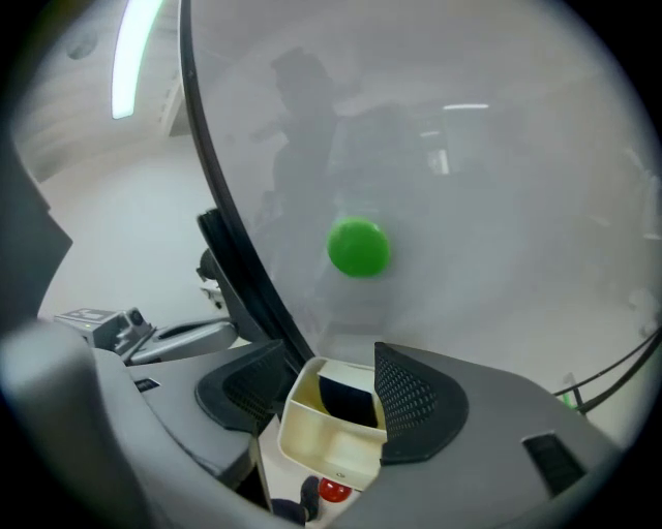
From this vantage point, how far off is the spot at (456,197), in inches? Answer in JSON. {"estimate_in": 2.5}
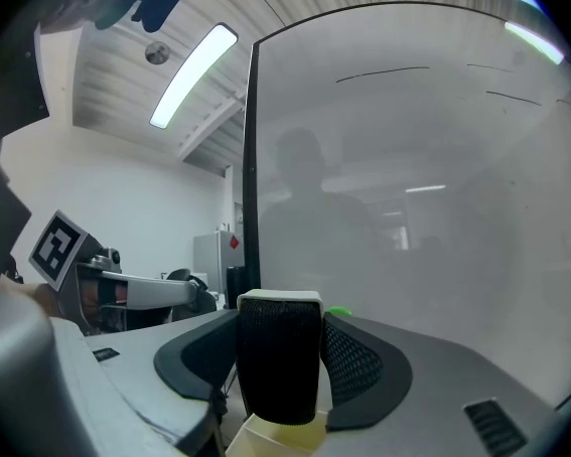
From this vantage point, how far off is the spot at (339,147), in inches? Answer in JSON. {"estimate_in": 5.6}
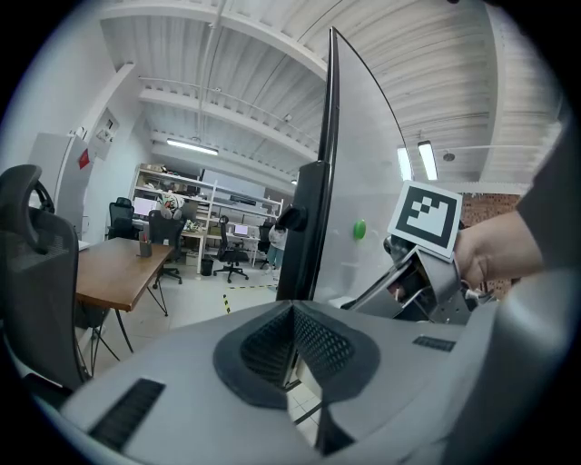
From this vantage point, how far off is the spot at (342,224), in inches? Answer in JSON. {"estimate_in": 7.9}
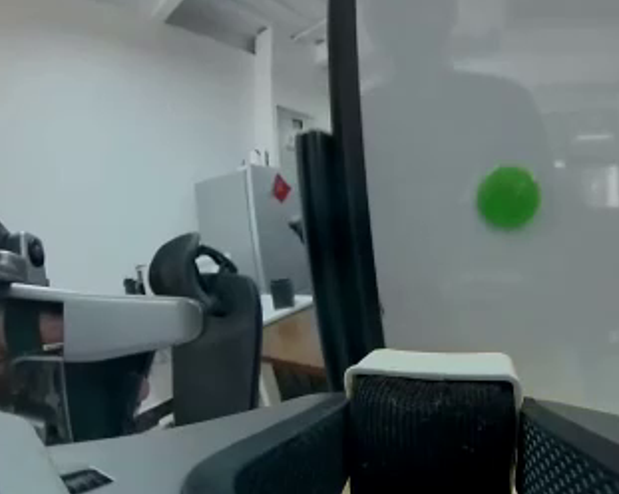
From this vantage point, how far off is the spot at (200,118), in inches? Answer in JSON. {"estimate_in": 102.6}
